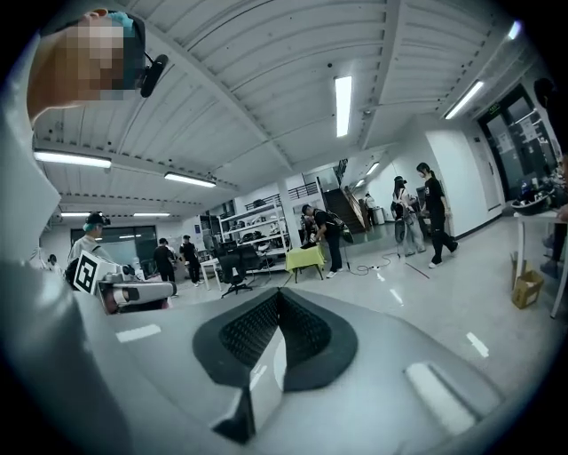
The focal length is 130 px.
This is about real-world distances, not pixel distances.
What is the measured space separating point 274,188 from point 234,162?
305.7 cm

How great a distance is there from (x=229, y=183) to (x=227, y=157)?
142.3 centimetres

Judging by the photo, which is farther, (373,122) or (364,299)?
(373,122)

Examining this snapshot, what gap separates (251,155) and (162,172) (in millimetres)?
2007

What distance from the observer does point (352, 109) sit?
1937mm

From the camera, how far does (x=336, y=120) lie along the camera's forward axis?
1744mm

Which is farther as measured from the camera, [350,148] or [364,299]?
[350,148]

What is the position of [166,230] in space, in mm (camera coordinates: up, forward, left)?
(-304, 4837, 5065)

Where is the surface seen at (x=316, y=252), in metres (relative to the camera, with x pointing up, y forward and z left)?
(-0.571, 2.556, -0.679)

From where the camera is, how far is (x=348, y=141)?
3.11 m

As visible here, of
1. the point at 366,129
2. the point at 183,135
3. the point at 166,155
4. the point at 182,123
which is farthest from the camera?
the point at 366,129

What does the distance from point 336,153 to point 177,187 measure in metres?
4.71

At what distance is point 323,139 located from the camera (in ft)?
9.57

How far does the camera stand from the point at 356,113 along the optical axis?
2.04 metres

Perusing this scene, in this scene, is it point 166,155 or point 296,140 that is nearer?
point 166,155

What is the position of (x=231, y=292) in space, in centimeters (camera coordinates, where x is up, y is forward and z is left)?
(-157.7, 276.4, 115.3)

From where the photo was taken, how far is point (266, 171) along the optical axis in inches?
158.05

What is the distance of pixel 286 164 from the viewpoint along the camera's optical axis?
3.44 metres

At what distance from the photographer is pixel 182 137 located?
5.671ft

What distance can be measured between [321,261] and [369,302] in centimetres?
116.2

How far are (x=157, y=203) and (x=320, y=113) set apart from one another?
208.20 inches

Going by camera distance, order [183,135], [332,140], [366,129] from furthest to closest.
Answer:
[332,140] → [366,129] → [183,135]

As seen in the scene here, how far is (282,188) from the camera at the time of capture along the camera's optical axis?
13.515ft
